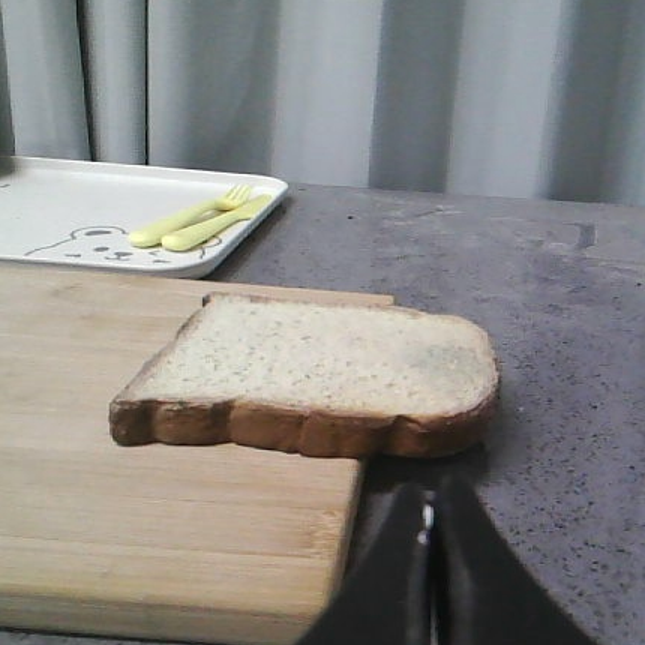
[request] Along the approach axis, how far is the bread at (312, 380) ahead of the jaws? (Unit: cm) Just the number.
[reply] 16.3
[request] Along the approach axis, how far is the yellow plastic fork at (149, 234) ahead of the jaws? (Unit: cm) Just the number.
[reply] 40.2
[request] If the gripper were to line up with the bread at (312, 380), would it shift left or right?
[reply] left
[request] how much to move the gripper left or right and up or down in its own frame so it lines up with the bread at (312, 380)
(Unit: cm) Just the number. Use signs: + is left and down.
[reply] [+4.8, +4.6]
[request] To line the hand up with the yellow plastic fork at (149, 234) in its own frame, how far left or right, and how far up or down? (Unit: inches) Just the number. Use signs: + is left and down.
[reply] [+7.7, +1.7]
